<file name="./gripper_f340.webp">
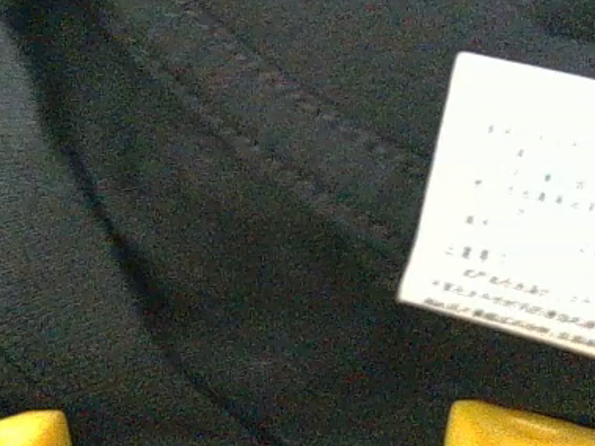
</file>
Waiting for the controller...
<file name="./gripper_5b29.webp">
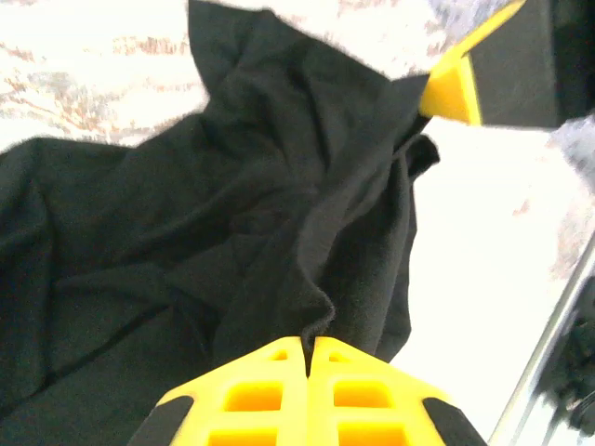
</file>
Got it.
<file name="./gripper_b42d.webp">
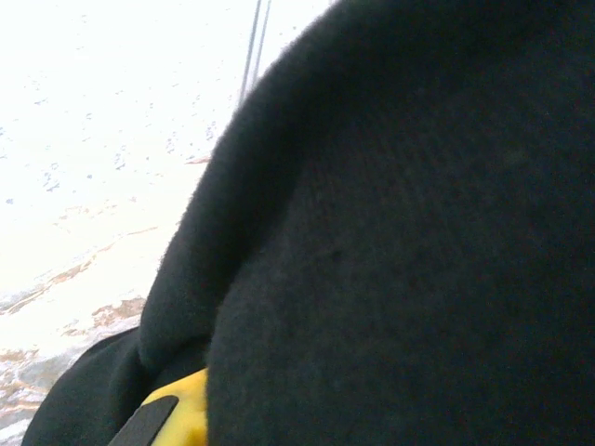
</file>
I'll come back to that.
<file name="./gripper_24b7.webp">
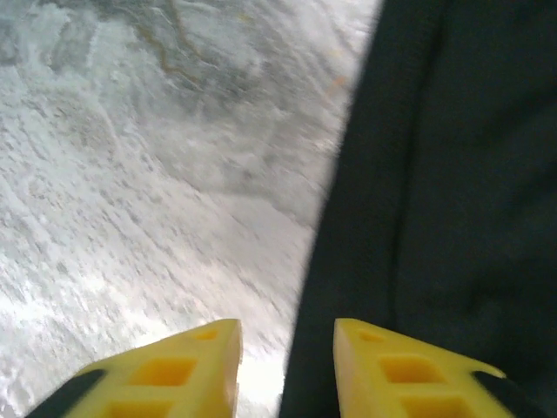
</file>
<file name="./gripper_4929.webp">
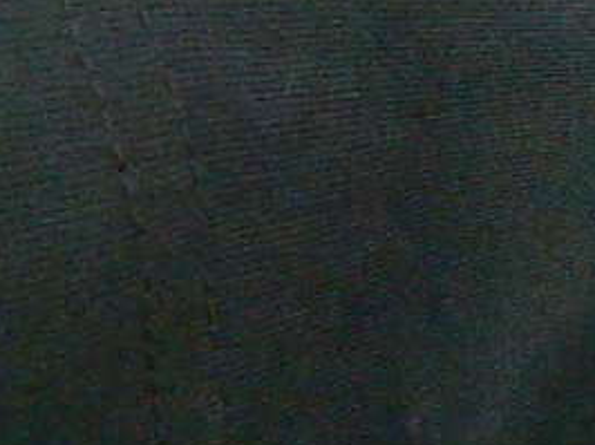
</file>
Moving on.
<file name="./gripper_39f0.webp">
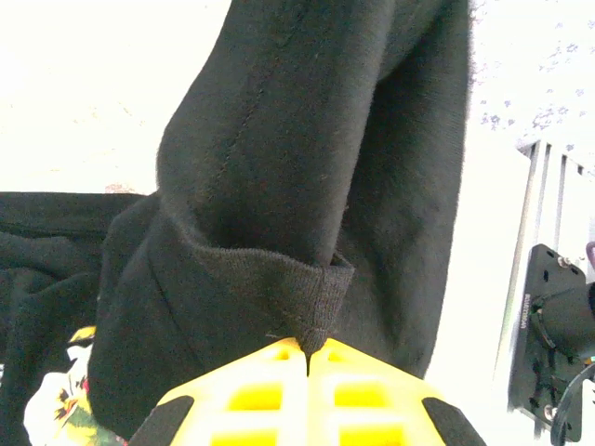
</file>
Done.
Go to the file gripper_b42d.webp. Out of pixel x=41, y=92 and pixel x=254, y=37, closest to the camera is pixel x=41, y=92.
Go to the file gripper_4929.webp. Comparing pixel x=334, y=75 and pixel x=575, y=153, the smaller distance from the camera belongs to pixel x=334, y=75.
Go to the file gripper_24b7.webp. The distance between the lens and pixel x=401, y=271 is 0.129 metres.
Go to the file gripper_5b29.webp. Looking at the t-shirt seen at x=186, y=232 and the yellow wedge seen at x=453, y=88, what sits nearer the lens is the yellow wedge.
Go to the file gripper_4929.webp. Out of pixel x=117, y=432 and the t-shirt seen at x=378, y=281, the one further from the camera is the t-shirt seen at x=378, y=281.
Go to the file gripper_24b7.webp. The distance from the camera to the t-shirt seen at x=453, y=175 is 0.128 metres.
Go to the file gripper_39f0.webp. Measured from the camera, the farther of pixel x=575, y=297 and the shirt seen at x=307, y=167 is pixel x=575, y=297.
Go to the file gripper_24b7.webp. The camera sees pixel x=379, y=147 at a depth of 0.126 metres.
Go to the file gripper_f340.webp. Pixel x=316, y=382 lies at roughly 0.092 metres from the camera.
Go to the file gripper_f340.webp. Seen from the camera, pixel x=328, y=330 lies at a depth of 0.090 metres.
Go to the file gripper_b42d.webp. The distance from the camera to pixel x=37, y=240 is 0.463 metres.
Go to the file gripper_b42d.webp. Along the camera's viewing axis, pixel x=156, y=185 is 0.634 metres out.
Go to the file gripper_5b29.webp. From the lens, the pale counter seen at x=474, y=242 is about 0.419 metres away.
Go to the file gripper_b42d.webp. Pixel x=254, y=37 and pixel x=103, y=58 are 0.335 metres apart.
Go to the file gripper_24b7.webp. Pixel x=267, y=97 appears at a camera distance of 0.124 metres.
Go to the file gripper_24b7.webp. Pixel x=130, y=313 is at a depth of 0.127 metres.
